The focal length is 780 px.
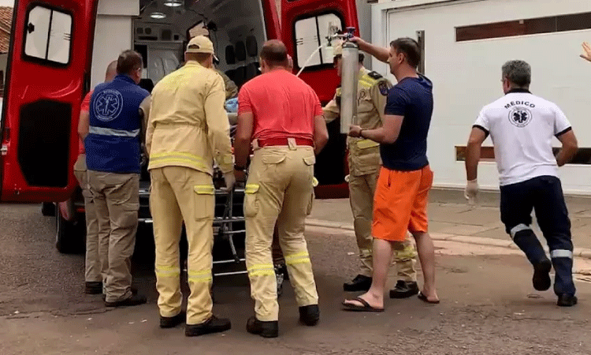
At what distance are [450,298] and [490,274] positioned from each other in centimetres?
101

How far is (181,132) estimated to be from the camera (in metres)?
4.81

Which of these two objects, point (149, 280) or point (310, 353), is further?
point (149, 280)

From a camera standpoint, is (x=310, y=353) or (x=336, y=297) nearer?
(x=310, y=353)

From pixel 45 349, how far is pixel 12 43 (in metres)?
2.50

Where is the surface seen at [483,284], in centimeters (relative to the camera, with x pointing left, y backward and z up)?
(-149, -619, -85)

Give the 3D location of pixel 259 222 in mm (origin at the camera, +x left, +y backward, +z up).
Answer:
(223, -4848, -276)

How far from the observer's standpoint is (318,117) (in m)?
5.12

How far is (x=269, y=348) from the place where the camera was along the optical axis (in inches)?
179

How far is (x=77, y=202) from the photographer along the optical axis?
6.59 meters

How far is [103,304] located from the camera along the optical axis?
222 inches

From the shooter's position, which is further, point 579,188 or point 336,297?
point 579,188

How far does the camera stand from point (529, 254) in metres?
5.52

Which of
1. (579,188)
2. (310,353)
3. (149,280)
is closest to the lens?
(310,353)

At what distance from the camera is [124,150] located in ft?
18.3

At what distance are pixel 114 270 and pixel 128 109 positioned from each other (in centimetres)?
116

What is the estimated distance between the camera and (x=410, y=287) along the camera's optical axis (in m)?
5.75

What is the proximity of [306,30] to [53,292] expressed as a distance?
124 inches

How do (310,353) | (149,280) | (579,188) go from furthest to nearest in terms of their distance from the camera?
1. (579,188)
2. (149,280)
3. (310,353)

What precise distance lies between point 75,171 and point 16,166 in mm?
435

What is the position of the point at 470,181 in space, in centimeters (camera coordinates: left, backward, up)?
(-125, -557, -3)

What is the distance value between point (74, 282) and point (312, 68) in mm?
2811

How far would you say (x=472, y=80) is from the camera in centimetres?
1055
